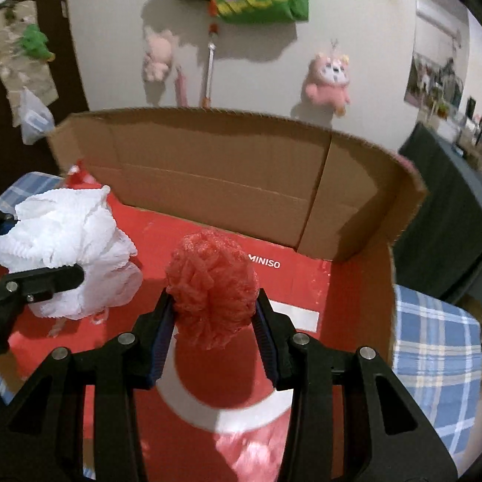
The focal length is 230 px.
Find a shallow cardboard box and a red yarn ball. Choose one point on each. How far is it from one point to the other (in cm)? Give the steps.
Shallow cardboard box: at (321, 193), depth ≈ 17.3 cm
Red yarn ball: at (212, 278), depth ≈ 9.3 cm
Difference across the image ≈ 10.6 cm
Depth difference = 17.3 - 9.3 = 8.0 cm
Total distance = √(difference across the image² + depth difference²) = √(10.6² + 8.0²) = 13.3 cm
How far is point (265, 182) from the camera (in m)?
0.191
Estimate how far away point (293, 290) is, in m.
0.209
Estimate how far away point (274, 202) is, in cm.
20.2
